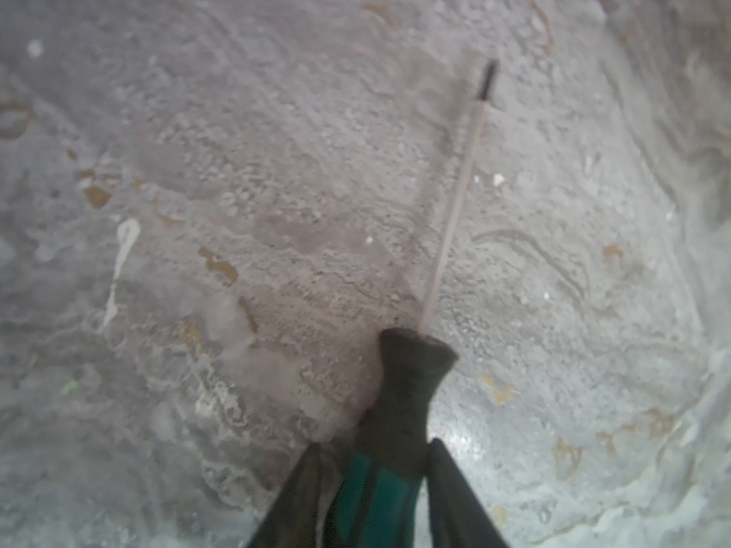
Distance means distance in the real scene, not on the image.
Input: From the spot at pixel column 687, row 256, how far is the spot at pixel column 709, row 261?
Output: I get 1.2 cm.
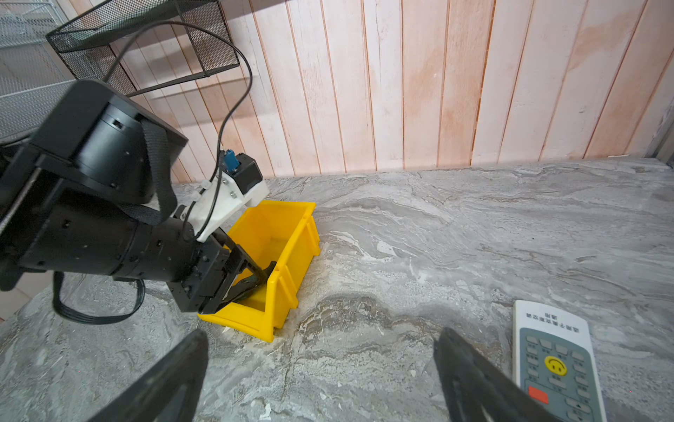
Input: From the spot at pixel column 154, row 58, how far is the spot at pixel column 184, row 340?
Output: I get 73.7 cm.
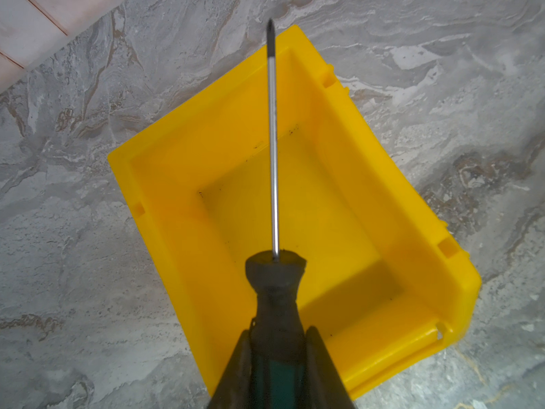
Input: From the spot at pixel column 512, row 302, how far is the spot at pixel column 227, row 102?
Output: I get 22.1 cm.
